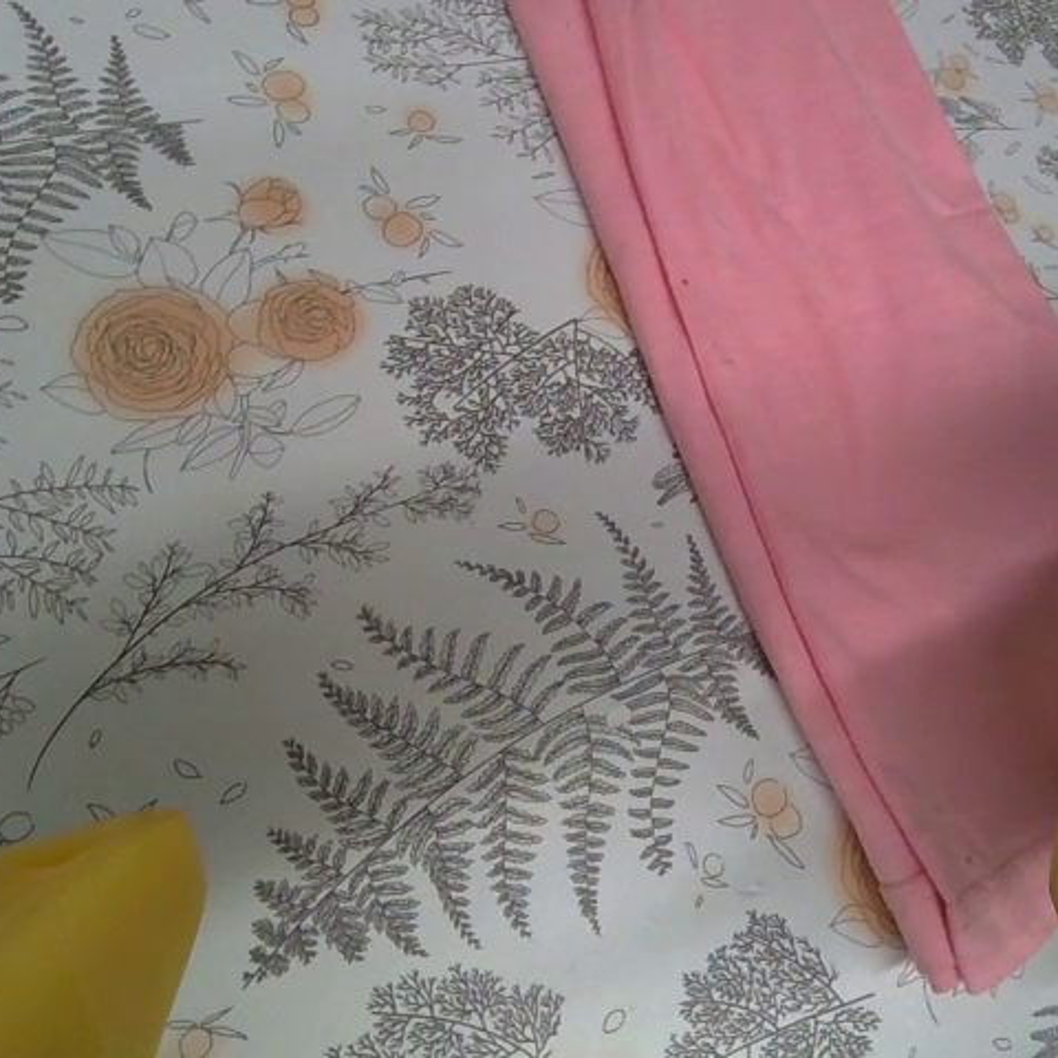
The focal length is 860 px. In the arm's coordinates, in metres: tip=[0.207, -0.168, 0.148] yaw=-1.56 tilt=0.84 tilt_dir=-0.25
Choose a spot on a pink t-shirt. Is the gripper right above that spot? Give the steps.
Pink t-shirt: pixel (867, 375)
Spot straight below the gripper: (477, 844)
Error right in the picture ≈ 0.125 m
Error up in the picture ≈ 0.149 m
Picture right, in the arm's axes = (cos(yaw), sin(yaw)) = (cos(-1.56), sin(-1.56)) = (0.011, -1.000)
Picture up, in the arm's axes = (-sin(yaw), cos(yaw)) = (1.000, 0.011)
Move = error right × picture right + error up × picture up = 0.125 × (0.011, -1.000) + 0.149 × (1.000, 0.011) = (0.150, -0.123) m
Target = tip + move = (0.207, -0.168) + (0.150, -0.123) = (0.357, -0.291) m
Distance to move = √(0.150² + (-0.123)²) = 0.194 m
Lined up (within 0.02 m)? 0.194 ≥ 0.02, so no
